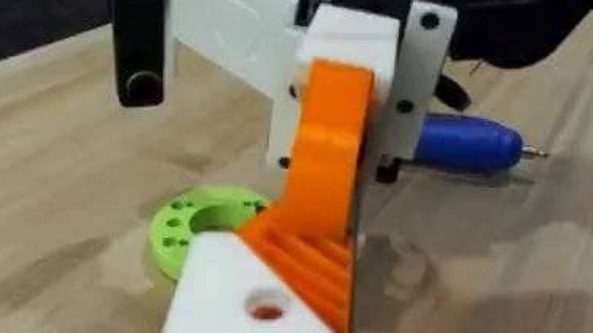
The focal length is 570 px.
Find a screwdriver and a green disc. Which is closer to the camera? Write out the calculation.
Screwdriver: pixel (467, 144), depth ≈ 47.5 cm
Green disc: pixel (207, 210), depth ≈ 40.4 cm
Compare the depths: 40.4 < 47.5
Closer to the camera: green disc
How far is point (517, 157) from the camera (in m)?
0.480
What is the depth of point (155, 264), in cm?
38.1
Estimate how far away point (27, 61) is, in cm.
61.2
